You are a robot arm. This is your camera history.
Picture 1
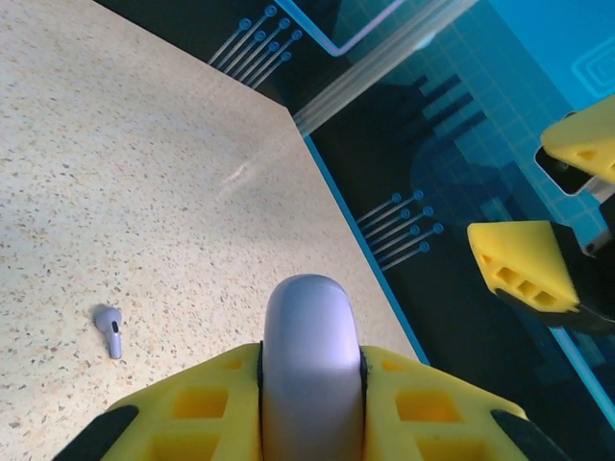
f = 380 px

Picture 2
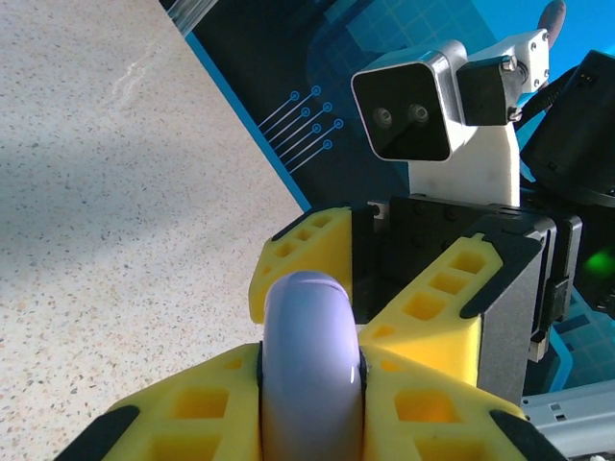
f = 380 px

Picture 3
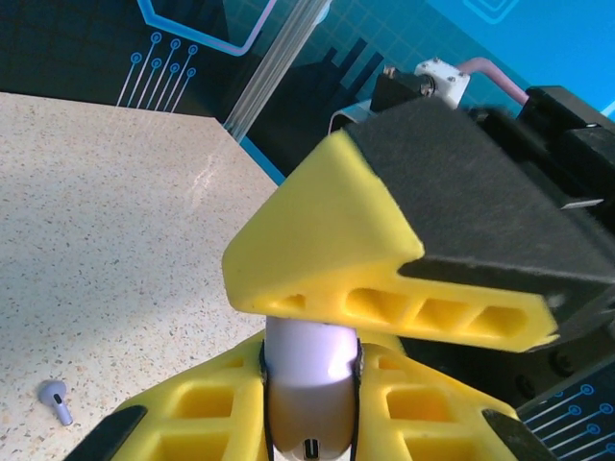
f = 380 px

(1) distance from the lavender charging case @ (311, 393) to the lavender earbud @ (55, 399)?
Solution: 275 millimeters
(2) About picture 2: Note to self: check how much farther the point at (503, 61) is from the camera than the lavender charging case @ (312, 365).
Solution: 63 millimeters
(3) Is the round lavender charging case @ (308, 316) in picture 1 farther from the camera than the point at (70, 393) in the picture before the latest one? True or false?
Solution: false
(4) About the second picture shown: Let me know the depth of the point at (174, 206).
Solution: 416 millimeters
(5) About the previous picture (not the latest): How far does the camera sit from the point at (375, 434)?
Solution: 63 millimeters
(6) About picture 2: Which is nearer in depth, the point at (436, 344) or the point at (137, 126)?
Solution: the point at (436, 344)
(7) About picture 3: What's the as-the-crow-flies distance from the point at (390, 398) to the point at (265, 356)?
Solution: 27 millimeters
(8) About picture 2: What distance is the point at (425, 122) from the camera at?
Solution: 149 millimeters
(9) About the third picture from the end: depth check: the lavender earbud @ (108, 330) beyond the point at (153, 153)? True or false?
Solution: false
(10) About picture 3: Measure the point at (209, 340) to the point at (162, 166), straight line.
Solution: 292 millimeters
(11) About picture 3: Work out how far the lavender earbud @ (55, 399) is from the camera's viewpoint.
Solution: 261 millimeters
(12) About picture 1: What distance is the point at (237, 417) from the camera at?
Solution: 64 millimeters
